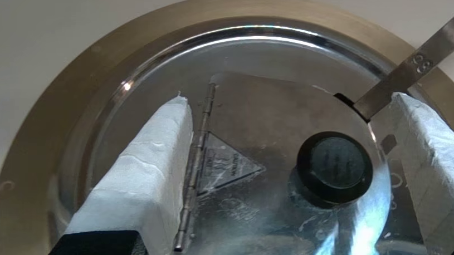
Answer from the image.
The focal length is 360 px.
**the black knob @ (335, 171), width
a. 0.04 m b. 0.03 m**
a

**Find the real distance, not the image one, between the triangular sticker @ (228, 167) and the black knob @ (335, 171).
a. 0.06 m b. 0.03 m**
a

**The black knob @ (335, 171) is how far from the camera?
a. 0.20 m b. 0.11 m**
a

